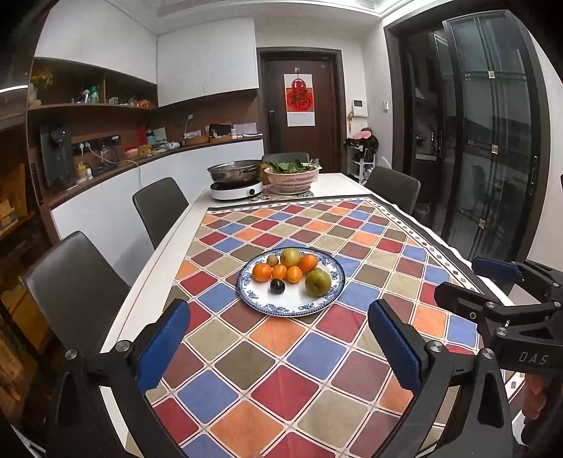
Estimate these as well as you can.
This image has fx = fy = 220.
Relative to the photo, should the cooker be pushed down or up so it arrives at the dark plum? down
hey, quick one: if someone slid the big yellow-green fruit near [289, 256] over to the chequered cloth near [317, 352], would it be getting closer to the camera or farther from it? closer
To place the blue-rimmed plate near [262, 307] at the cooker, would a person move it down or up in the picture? up
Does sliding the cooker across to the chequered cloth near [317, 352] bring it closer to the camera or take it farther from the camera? closer
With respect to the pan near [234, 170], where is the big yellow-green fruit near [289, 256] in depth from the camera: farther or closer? closer
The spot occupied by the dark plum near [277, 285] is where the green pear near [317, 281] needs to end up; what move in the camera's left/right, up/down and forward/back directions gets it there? left: 7.2 cm, then down: 1.3 cm, then forward: 2.5 cm
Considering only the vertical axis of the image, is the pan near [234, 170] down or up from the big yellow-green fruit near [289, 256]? up
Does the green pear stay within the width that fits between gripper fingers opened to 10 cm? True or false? true
